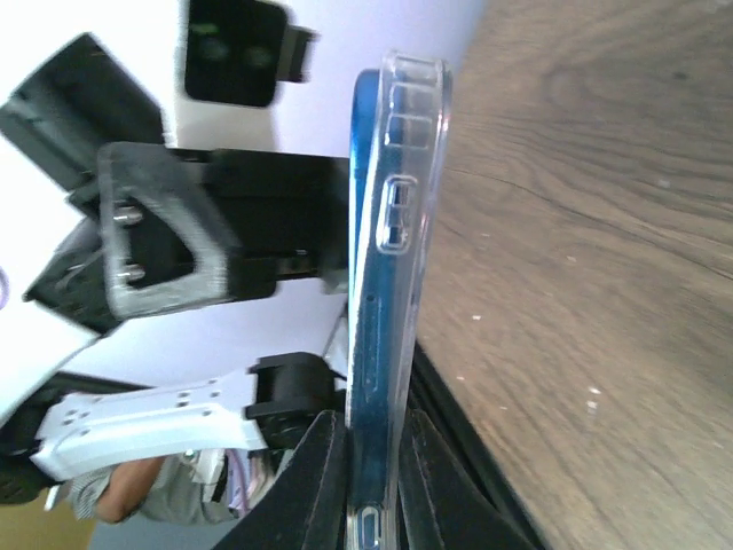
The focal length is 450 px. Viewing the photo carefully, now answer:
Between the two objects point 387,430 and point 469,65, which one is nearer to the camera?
point 387,430

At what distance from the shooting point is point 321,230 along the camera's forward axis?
21.9 centimetres

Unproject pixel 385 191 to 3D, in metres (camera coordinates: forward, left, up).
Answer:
(0.069, -0.003, 0.013)

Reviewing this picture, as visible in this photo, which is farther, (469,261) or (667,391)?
(469,261)

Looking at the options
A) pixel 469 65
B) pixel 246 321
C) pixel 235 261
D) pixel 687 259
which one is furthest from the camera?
pixel 246 321

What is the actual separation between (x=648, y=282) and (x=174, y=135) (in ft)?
0.855

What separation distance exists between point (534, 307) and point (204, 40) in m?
0.274

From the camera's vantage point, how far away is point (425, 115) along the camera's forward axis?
66mm

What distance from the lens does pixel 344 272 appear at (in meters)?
0.206

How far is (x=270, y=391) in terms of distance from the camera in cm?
40.9

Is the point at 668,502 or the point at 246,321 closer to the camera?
the point at 668,502

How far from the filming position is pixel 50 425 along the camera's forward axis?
1.292 feet

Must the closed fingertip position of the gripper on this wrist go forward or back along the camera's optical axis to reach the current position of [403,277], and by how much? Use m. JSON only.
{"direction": "back", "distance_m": 0.023}

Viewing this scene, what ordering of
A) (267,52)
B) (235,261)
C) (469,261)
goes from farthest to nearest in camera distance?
(469,261), (267,52), (235,261)

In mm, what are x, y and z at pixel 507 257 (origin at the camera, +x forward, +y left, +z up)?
(378, -122, 15)

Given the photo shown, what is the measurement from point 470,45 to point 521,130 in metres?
0.222

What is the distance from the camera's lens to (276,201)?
0.206 m

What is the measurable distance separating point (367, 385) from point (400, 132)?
0.042 m

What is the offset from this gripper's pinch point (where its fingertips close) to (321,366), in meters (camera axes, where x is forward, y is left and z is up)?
(0.340, 0.043, -0.054)

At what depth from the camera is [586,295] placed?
11.44 inches

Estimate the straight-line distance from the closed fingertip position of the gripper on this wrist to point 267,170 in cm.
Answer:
13.9

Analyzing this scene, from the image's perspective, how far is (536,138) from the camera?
386 mm

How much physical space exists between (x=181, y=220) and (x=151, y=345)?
63.6 cm

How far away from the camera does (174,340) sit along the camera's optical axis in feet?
2.317

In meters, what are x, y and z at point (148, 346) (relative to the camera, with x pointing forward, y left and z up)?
(0.699, 0.340, -0.113)

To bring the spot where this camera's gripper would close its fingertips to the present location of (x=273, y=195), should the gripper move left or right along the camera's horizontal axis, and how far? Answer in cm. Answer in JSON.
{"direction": "left", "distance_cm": 4.3}

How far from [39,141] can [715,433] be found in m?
0.359
